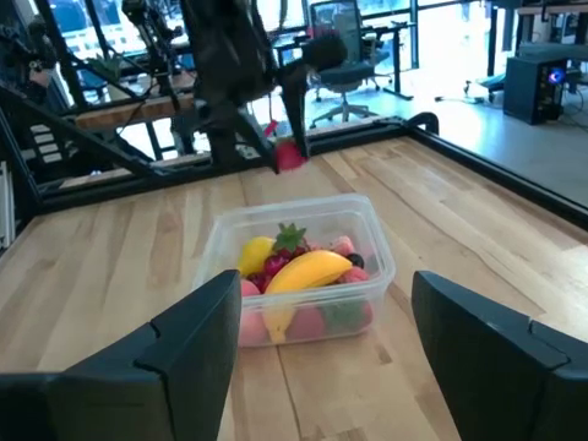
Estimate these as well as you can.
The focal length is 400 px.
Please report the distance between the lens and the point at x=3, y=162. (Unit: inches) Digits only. 26.6
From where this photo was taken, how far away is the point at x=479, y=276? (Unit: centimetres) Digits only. 39.2
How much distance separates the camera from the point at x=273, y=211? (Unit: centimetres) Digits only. 44.7
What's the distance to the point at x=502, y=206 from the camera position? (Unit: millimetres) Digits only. 506
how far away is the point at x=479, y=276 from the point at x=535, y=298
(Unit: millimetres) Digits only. 54
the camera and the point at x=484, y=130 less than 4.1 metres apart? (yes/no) yes
